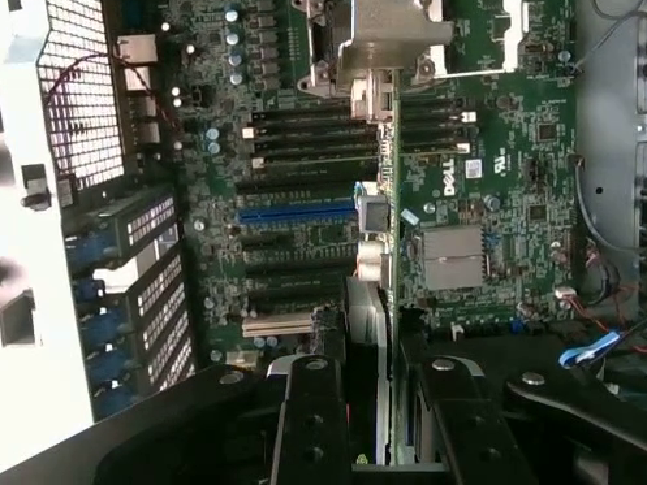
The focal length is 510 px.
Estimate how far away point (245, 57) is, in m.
0.349
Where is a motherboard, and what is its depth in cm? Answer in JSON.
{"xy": [428, 193], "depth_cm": 36.7}
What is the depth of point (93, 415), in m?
0.226
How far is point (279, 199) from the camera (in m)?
0.364
